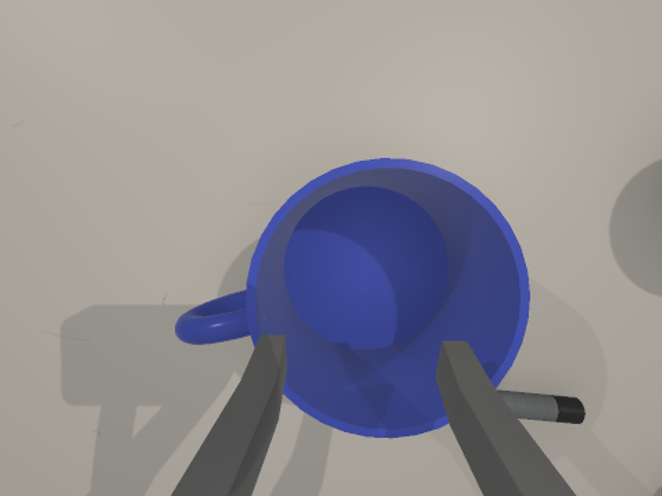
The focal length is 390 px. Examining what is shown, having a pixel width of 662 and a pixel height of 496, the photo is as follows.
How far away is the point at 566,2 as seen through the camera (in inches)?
7.55

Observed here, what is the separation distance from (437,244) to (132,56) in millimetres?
181

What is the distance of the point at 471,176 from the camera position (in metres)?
0.199

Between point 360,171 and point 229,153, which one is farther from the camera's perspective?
point 229,153

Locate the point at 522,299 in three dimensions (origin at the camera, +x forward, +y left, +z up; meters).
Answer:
(0.123, -0.060, -0.016)

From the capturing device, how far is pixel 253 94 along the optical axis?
0.196 meters

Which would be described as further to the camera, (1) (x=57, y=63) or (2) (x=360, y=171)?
(1) (x=57, y=63)

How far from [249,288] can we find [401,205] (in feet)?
0.332

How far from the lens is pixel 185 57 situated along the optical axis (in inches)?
7.64

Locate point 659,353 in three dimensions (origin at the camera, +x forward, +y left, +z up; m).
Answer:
(0.206, -0.173, -0.056)

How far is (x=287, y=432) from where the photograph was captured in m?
0.210

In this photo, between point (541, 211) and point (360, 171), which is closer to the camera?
point (360, 171)

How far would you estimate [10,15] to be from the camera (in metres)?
0.193

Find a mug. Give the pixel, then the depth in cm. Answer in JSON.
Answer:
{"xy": [378, 294], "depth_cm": 20.0}

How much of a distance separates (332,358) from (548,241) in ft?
0.413

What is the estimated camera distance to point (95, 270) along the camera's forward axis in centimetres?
20.3

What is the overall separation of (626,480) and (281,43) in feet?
0.961

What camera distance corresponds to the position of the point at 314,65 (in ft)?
0.638
